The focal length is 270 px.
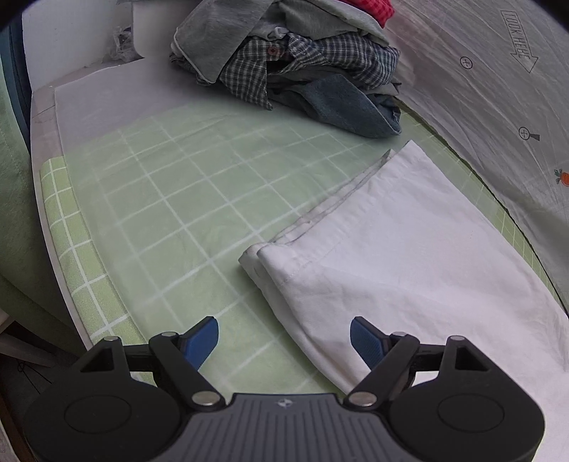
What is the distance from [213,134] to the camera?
0.274 m

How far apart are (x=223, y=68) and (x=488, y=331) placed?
441mm

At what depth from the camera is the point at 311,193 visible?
0.265 metres

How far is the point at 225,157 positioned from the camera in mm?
260

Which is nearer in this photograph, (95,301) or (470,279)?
(95,301)

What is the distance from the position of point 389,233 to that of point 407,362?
7.19 inches

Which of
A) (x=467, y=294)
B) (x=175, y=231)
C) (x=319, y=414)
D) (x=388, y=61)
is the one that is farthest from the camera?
(x=388, y=61)

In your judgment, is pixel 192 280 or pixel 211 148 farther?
pixel 211 148

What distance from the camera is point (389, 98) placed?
1.339ft

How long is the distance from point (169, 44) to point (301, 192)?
1.437 ft

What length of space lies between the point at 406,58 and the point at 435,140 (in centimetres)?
20.6

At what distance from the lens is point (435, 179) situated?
0.290 meters

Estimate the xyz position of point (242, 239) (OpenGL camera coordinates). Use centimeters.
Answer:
(-3.5, 1.6, -21.8)

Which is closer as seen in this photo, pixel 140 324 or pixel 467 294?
pixel 140 324

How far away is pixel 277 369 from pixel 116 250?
0.155m

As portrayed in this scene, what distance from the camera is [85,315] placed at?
151 mm

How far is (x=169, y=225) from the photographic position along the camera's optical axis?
0.207m

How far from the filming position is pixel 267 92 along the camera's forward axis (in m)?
0.333

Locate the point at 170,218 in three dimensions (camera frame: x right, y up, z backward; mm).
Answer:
(-97, 35, -210)

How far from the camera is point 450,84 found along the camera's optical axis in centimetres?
39.7

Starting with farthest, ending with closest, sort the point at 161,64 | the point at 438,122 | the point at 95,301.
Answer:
1. the point at 438,122
2. the point at 161,64
3. the point at 95,301

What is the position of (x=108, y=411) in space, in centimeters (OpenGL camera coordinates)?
(-4.3, -3.8, -4.7)

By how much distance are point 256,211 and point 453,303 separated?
21.0 centimetres
